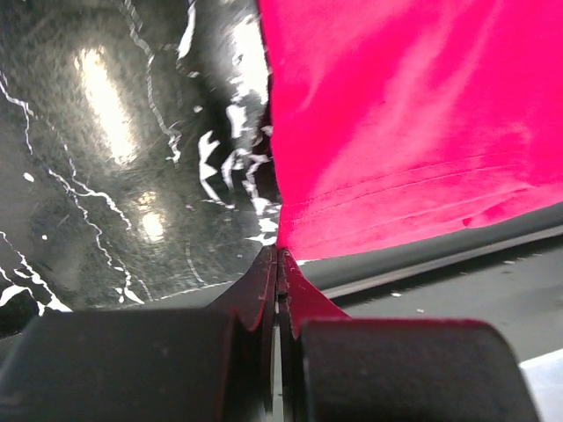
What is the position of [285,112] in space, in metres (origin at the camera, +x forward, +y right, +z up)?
(0.151, 0.001, 0.045)

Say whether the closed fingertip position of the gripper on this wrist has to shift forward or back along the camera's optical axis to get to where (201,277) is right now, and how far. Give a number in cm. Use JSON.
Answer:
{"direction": "forward", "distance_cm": 3.9}

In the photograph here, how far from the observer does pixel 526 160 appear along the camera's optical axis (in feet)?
0.608

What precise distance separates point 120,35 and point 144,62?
0.040ft

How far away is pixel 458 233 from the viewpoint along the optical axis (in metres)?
0.226

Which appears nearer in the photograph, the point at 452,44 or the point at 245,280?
the point at 245,280

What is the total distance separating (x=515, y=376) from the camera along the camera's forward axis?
0.098 feet

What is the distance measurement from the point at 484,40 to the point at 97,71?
17.0 cm

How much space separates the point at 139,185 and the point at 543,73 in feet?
0.669

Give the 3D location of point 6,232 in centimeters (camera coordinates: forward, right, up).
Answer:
(15.5, -12.6, -0.8)

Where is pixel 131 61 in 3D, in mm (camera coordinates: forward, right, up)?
(136, -60, 61)

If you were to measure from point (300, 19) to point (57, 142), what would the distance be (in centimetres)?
11.3

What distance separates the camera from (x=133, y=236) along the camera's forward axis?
0.556ft

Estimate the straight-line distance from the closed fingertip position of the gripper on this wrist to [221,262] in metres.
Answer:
0.050

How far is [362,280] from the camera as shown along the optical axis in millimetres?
223

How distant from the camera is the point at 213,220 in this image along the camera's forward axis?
17.5 centimetres

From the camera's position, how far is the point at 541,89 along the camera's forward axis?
0.564 ft

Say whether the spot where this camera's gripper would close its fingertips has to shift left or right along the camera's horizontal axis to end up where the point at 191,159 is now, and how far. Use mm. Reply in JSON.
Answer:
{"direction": "left", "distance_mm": 40}

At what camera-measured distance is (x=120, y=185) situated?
6.16 inches

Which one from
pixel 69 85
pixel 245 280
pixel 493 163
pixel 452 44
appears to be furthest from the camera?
pixel 493 163

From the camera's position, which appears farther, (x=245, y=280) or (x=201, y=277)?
(x=201, y=277)

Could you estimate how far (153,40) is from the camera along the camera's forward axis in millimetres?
134

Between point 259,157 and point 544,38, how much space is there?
0.146 m

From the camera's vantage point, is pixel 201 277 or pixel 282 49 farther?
pixel 201 277

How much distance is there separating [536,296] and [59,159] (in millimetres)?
323

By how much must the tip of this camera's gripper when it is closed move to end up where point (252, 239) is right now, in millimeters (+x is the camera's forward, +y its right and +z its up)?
(36, -15, 6)

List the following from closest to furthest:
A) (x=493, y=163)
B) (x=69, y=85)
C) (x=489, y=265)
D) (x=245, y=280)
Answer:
(x=245, y=280) → (x=69, y=85) → (x=493, y=163) → (x=489, y=265)
